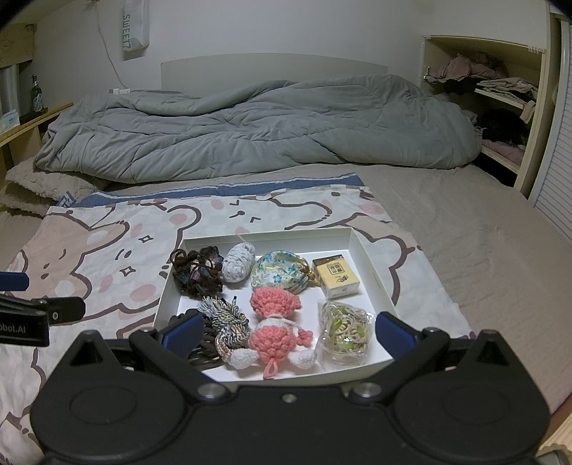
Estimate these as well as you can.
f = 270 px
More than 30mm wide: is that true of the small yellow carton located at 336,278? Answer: yes
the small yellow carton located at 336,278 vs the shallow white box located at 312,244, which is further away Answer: The shallow white box is the more distant one.
